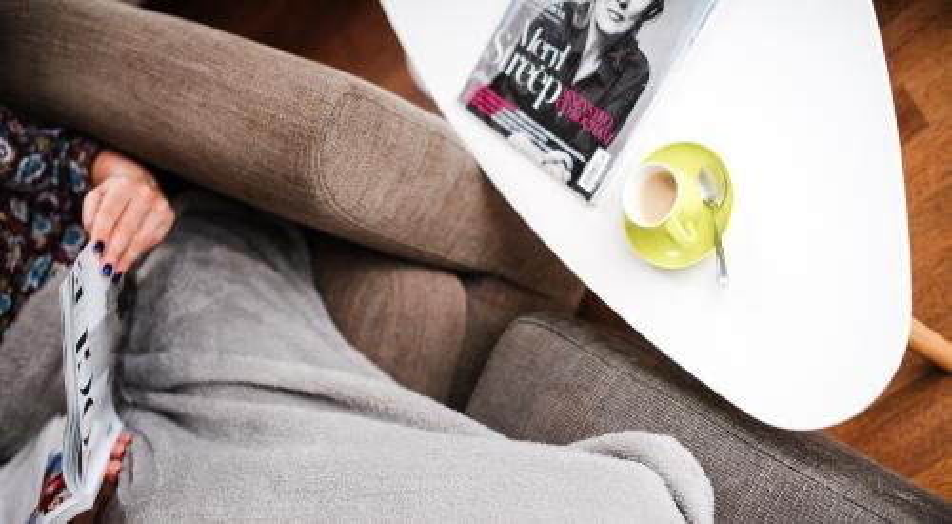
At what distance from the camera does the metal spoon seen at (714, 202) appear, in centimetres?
about 116.8 cm
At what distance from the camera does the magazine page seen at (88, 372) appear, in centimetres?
about 115.0 cm
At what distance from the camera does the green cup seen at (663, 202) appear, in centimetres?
about 117.4 cm
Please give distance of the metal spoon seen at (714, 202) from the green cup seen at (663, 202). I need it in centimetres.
about 5.6 cm
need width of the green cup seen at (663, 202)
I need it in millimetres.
about 78 mm
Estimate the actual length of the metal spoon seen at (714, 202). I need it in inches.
about 5.3 in
